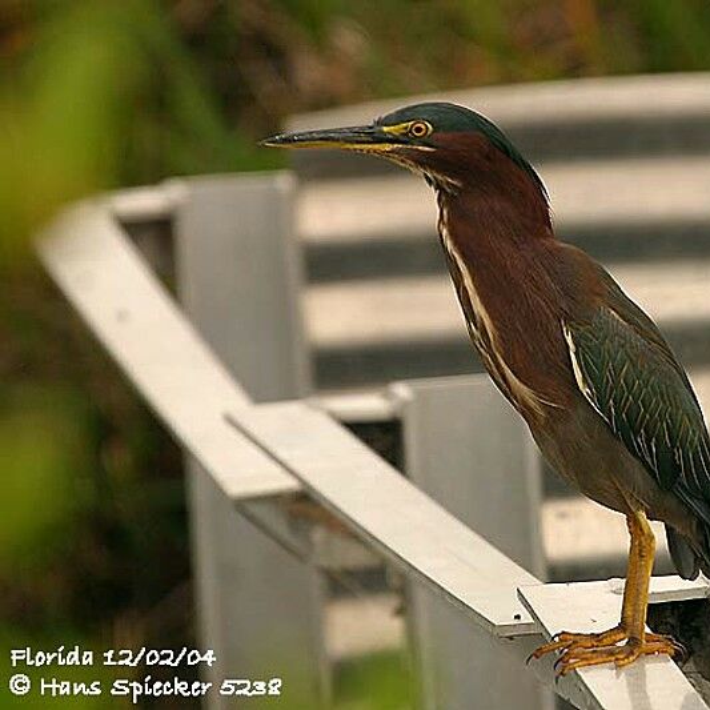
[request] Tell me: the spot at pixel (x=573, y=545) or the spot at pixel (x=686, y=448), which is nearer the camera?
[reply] the spot at pixel (x=686, y=448)
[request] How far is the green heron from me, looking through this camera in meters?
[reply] 1.26 metres
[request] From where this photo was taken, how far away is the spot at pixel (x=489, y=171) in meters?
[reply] 1.25 metres
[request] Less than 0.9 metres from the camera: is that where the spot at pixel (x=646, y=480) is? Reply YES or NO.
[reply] NO
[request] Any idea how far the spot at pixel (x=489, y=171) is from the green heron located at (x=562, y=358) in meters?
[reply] 0.08 metres
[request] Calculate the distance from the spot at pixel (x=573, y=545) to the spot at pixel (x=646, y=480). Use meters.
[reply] 0.57 metres
